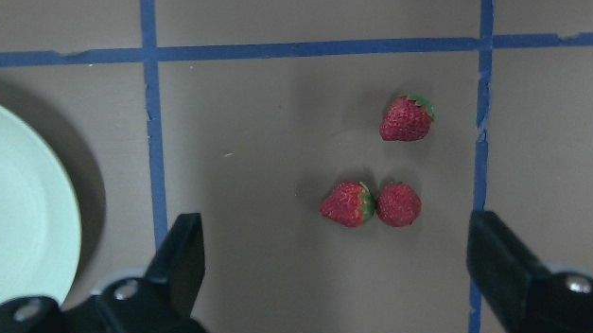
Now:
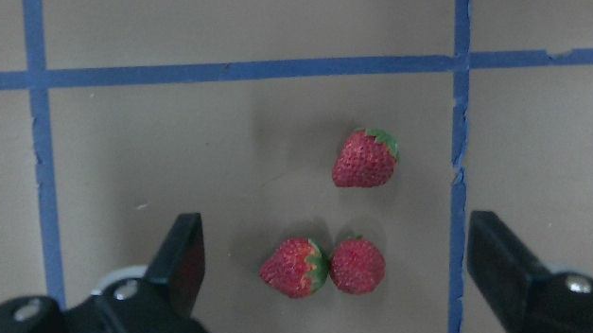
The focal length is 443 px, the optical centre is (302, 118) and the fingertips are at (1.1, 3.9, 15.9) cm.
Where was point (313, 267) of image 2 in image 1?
[364, 202]
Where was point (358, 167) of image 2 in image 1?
[402, 124]
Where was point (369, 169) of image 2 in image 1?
[410, 126]
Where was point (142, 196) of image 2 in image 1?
[228, 147]
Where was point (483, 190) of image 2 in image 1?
[502, 148]
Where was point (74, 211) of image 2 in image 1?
[175, 157]
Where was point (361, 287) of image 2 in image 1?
[402, 218]
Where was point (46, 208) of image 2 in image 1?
[155, 154]
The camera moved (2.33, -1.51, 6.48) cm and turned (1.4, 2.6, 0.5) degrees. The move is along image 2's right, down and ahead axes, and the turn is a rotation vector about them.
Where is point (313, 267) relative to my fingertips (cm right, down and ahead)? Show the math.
In image 1: (364, 202)
Lens distortion: small
Corrected for the turn = (364, 202) rotated by (-1.4, -2.6, -0.5) degrees = (345, 212)
Disparity in y = 212 - 267 = -55 px
Pixels from centre = 212 - 118 = 94 px
Depth = (focal length * move down - pixels from centre * move ahead) / disparity = (443 * (-1.51) - 94 * 6.48) / (-55) = (-668.93 - 609.12) / (-55) = -1278.05 / (-55) = 23.2 cm
Right of the camera = (x - centre x) * depth / focal length = (313 - 302) * 23.2 / 443 = 0.6 cm
Down from the camera = (y - centre y) * depth / focal length = (267 - 118) * 23.2 / 443 = 7.8 cm
Offset = (right, down, depth) - fingertips = (0.6, 7.8, 23.2) - (1.1, 3.9, 15.9) = (-0.5, 3.9, 7.3) cm
Between the fingers? no
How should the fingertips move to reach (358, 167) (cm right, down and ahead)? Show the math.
In image 1: (402, 124)
Lens distortion: small
Corrected for the turn = (402, 124) rotated by (-1.4, -2.6, -0.5) degrees = (381, 134)
Disparity in y = 134 - 167 = -33 px
Pixels from centre = 134 - 118 = 16 px
Depth = (focal length * move down - pixels from centre * move ahead) / disparity = (443 * (-1.51) - 16 * 6.48) / (-33) = (-668.93 - 103.68) / (-33) = -772.61 / (-33) = 23.4 cm
Right of the camera = (x - centre x) * depth / focal length = (358 - 302) * 23.4 / 443 = 3.0 cm
Down from the camera = (y - centre y) * depth / focal length = (167 - 118) * 23.4 / 443 = 2.6 cm
Offset = (right, down, depth) - fingertips = (3.0, 2.6, 23.4) - (1.1, 3.9, 15.9) = (1.9, -1.3, 7.5) cm
Between the fingers? no
